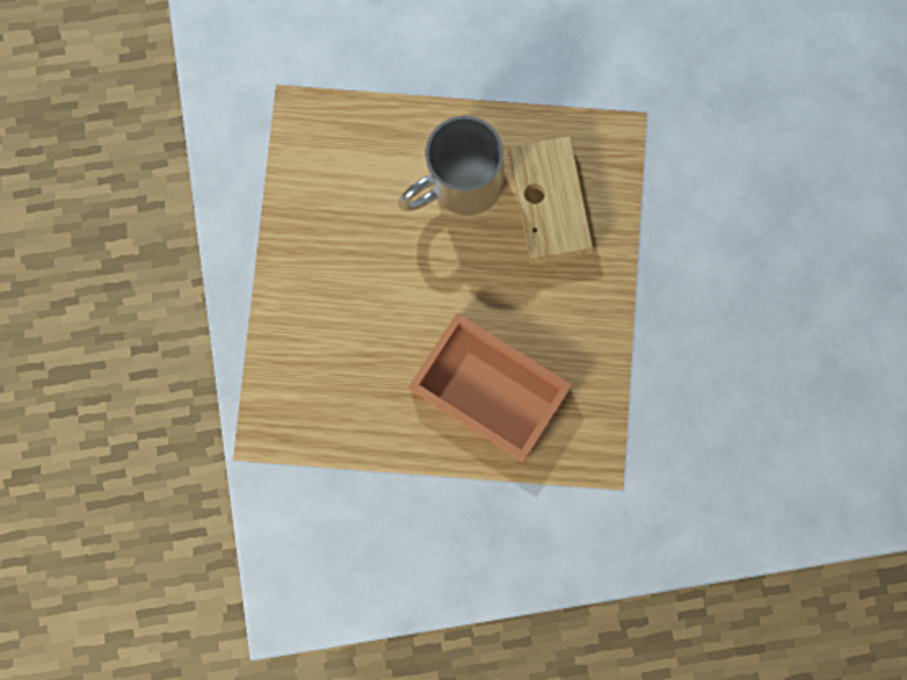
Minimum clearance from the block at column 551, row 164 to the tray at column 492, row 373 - 78mm
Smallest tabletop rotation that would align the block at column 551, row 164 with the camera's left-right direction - 80 deg
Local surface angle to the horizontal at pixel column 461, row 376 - 0 deg
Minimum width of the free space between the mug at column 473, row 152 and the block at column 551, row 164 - 8mm
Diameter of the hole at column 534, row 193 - 19mm
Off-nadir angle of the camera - 10 deg
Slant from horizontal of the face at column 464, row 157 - 1 deg
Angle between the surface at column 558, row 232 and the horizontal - 0 deg
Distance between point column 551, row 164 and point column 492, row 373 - 199mm
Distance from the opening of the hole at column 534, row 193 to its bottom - 16mm
